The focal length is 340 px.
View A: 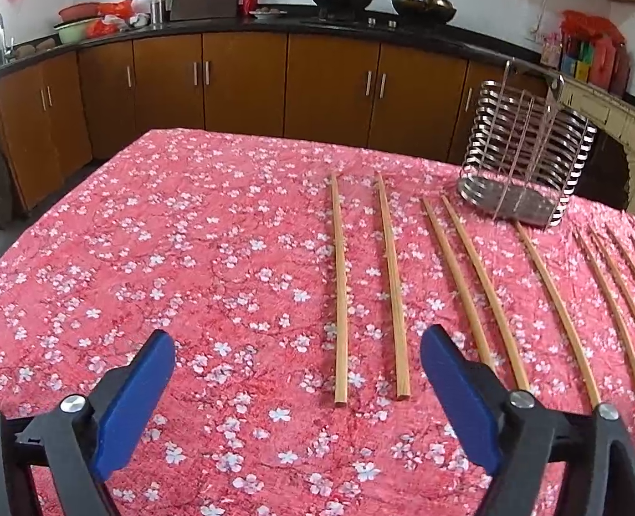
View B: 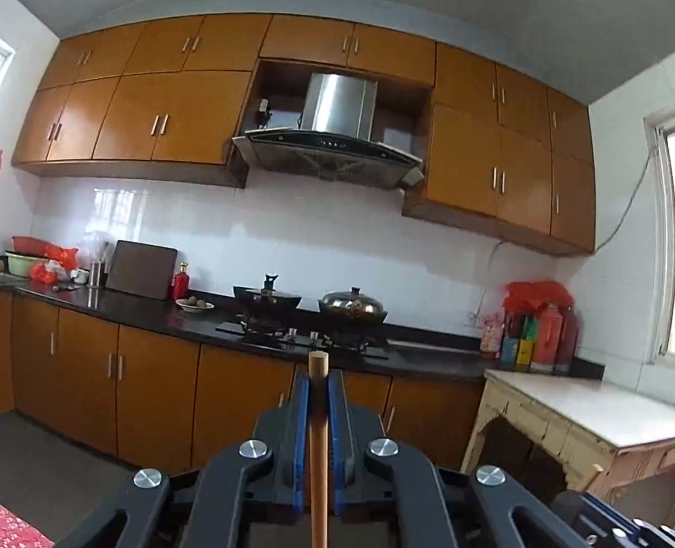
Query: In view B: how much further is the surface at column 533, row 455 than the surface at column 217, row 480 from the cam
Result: 42.3 inches
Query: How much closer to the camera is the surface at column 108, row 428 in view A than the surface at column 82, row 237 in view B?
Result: 60.7 inches
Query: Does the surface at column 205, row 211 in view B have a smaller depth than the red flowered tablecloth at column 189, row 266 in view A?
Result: no
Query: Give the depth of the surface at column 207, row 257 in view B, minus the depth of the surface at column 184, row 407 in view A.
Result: 61.9 inches
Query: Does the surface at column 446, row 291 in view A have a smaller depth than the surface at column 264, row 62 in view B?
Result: yes
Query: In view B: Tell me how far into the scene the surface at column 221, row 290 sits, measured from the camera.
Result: 67.8 inches
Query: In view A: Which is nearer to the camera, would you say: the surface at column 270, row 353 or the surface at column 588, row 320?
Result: the surface at column 270, row 353
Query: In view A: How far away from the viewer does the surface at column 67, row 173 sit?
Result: 53.7 inches
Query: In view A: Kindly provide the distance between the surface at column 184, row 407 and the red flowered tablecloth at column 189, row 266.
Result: 4.3 inches
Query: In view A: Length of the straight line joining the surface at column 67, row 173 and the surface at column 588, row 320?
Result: 76.6 inches
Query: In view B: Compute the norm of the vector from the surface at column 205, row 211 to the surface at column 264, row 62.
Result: 33.4 inches
